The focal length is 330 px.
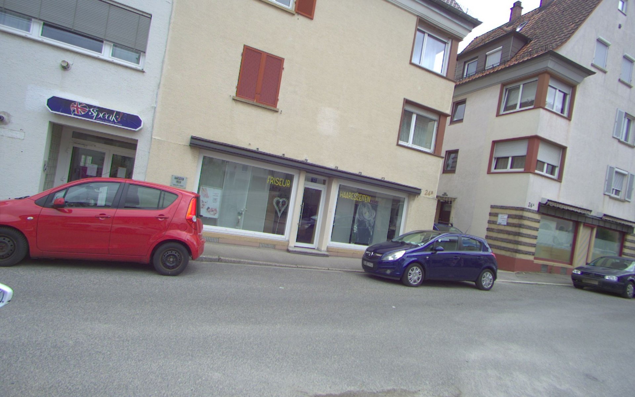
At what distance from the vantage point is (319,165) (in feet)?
35.2

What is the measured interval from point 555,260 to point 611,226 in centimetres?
432

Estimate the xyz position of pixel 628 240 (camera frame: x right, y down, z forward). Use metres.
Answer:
(17.37, 1.80, 18.31)

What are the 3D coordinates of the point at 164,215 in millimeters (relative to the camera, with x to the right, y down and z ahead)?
(-2740, 135, 5794)

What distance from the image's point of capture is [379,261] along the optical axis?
813 cm

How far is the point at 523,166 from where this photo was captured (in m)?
15.7

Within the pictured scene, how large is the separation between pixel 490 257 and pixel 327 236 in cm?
491

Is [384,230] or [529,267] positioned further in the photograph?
[529,267]

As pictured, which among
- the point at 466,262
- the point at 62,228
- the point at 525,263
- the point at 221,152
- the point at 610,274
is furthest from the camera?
the point at 525,263

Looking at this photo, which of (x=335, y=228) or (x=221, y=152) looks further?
(x=335, y=228)

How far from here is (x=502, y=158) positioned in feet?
54.6

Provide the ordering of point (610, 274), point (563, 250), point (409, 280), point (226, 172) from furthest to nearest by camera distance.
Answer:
1. point (563, 250)
2. point (610, 274)
3. point (226, 172)
4. point (409, 280)

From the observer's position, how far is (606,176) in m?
17.1

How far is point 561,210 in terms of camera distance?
614 inches

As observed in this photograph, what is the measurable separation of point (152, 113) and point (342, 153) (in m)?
5.74

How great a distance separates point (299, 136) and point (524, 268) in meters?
12.1

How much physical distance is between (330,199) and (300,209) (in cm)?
104

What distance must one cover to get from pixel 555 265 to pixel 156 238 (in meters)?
17.7

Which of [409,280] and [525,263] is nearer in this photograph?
[409,280]

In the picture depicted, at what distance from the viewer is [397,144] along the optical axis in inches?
466

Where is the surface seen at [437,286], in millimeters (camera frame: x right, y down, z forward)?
(3187, 2051, 8780)

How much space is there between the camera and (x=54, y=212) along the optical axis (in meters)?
5.14

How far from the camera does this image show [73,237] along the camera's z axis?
5.22 metres
